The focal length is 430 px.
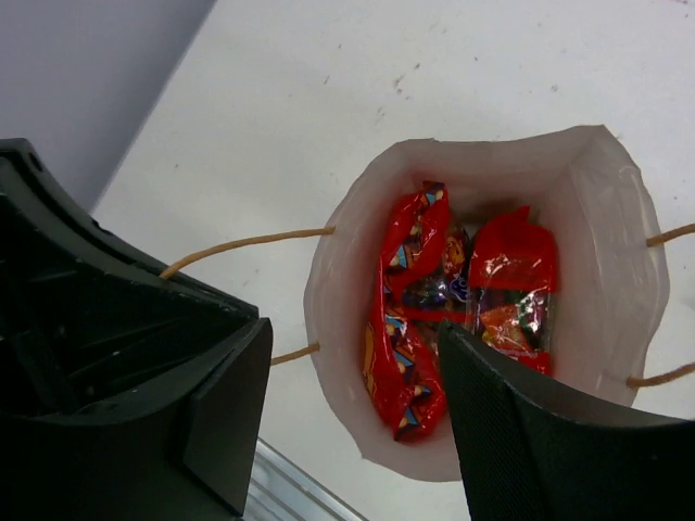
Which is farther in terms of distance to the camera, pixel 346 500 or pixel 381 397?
pixel 346 500

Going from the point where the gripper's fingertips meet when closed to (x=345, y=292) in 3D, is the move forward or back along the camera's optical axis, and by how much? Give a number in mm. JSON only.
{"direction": "forward", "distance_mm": 134}

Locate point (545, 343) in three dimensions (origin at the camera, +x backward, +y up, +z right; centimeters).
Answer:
(-36.2, -6.5, 16.1)

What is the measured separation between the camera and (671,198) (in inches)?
17.64

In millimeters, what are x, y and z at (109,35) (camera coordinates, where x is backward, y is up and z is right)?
(-534, 294, -313)

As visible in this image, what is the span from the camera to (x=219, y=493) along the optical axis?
9.3 cm

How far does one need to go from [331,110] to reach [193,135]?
198 mm

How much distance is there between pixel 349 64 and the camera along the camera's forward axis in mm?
544

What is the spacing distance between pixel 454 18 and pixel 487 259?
33.6 centimetres

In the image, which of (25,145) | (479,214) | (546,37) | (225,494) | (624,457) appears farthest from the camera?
(546,37)

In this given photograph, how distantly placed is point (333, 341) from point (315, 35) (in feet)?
1.490

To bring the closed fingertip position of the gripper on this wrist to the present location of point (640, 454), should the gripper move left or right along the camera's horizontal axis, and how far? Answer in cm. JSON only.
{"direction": "right", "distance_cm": 3.3}

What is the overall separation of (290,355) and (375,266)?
9.97 inches

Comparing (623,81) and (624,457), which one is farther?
(623,81)

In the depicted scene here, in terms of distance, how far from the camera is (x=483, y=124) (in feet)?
1.636

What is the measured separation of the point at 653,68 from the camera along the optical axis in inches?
18.22

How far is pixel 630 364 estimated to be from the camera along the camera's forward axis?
9.21 inches

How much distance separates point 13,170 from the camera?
13.3 cm

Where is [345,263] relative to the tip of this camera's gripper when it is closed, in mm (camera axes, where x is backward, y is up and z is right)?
(-129, 21, -5)

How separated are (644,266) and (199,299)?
24.0cm

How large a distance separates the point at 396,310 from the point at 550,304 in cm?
14.2

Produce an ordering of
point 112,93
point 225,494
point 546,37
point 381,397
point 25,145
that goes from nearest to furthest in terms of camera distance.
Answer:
point 225,494 < point 25,145 < point 381,397 < point 546,37 < point 112,93

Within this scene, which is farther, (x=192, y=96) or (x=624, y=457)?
(x=192, y=96)

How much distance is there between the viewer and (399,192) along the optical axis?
288 millimetres

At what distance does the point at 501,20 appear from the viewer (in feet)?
1.657

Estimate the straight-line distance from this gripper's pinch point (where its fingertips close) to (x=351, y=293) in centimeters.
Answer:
13.9

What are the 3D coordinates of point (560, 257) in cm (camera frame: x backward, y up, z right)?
(-35.0, 0.8, 16.9)
